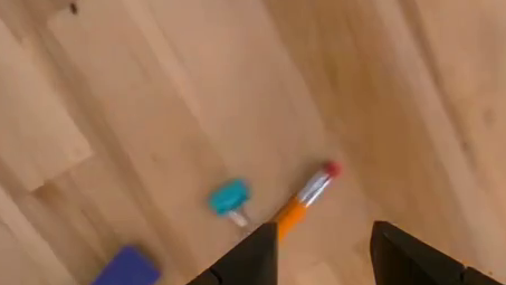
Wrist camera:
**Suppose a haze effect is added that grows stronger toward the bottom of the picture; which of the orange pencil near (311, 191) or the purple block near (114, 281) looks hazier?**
the purple block

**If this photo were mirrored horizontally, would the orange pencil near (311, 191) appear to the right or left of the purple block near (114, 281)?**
left

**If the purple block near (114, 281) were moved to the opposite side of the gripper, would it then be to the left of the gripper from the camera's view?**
no

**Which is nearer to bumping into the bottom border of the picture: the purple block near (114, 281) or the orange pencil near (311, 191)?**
the purple block

